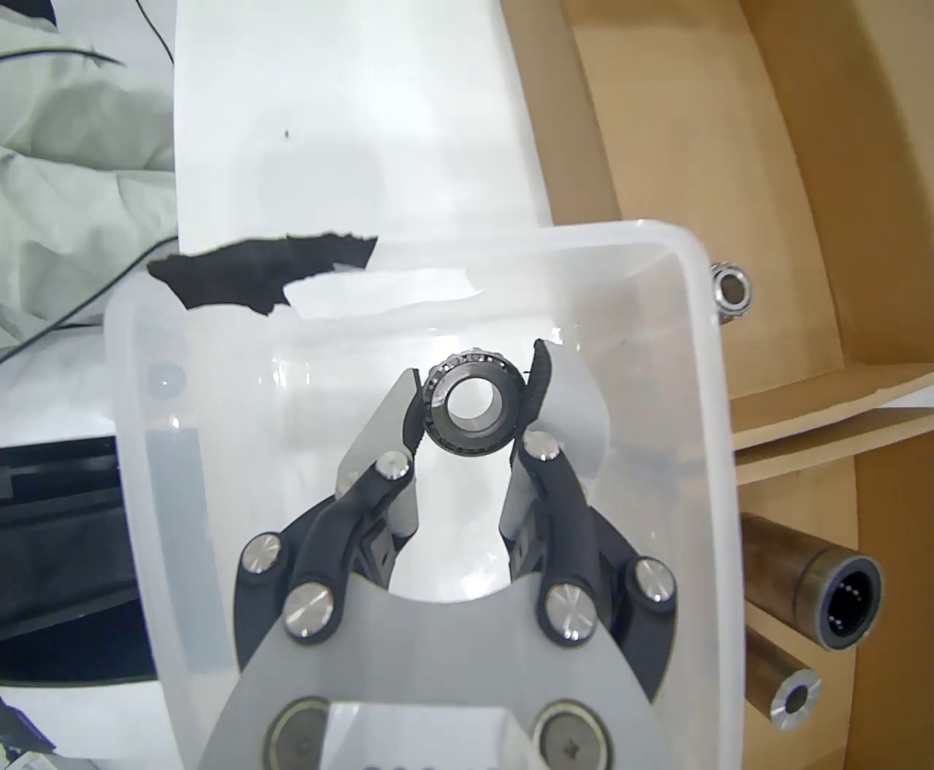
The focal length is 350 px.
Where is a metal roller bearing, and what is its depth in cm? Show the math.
Position in the image: (471, 437)
Edges: (463, 455), (480, 349)
Size in pixels = √((480 − 463)² + (455 − 349)²) = 107 px
Actual size ≈ 3.9 cm
Distance = focal length × actual size / size in pixels = 350 × 3.9 / 107 = 12.8 cm
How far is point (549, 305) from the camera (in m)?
0.201
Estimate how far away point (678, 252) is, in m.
0.118
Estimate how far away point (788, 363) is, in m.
0.219
